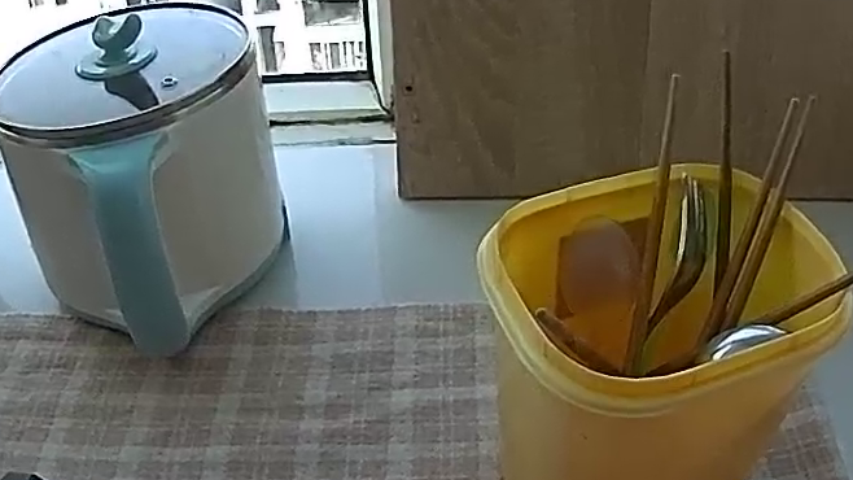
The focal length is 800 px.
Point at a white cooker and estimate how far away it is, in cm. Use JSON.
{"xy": [131, 134], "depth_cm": 39.6}
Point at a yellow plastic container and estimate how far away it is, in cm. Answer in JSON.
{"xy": [607, 462], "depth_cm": 29.0}
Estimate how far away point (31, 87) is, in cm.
43.6
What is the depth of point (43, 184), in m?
0.42
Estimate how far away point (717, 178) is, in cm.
34.7
